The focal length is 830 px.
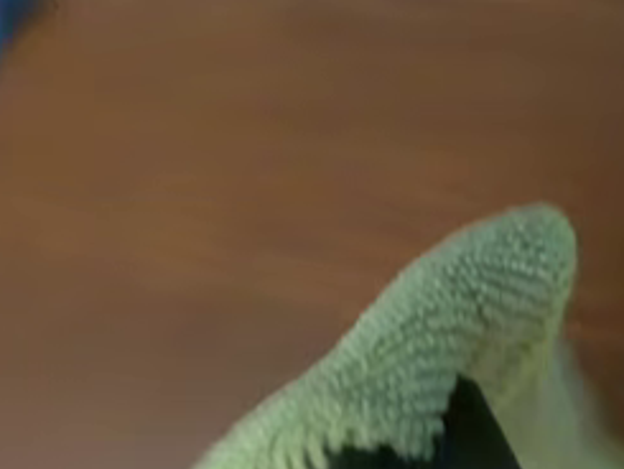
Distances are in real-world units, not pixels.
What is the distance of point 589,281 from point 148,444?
285 mm

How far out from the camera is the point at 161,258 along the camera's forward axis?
574 millimetres

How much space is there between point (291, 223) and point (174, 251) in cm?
8.2

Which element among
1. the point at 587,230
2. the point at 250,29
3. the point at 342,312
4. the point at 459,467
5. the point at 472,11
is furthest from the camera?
the point at 250,29

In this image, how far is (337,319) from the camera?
0.523 meters

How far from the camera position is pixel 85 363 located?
566 millimetres

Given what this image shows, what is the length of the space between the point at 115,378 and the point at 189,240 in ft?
0.320

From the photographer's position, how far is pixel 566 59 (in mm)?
530

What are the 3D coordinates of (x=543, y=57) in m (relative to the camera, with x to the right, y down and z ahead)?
(0.157, -0.119, 0.536)

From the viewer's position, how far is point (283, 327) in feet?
1.748

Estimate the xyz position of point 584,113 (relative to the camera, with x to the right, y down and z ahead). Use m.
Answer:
(0.177, -0.078, 0.515)

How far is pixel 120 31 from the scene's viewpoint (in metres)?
0.649

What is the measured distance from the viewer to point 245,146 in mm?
583

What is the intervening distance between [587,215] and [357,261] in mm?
146

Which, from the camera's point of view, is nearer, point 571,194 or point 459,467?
point 459,467

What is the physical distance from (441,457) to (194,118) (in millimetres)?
545

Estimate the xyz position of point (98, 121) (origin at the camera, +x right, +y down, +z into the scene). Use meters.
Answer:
(-0.155, -0.085, 0.627)

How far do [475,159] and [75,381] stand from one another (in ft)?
0.964

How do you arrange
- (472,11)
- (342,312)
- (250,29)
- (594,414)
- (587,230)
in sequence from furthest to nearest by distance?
(250,29), (472,11), (342,312), (587,230), (594,414)

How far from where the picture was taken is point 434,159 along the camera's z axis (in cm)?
53.7

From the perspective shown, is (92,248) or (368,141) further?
(92,248)

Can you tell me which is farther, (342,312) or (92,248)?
(92,248)

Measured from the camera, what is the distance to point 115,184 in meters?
0.604
